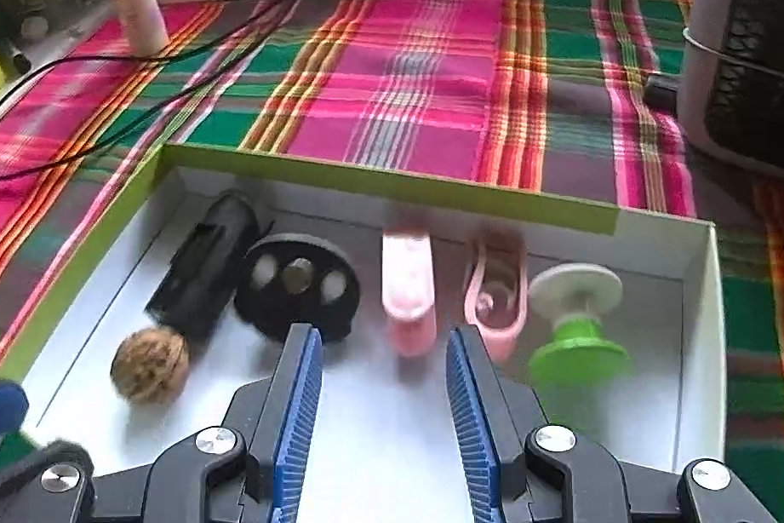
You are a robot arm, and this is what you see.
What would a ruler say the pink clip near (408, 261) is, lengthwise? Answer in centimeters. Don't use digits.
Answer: Five centimetres.
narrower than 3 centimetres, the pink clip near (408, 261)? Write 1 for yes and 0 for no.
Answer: 1
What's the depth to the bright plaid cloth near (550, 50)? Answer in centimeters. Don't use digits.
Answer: Thirty-one centimetres.
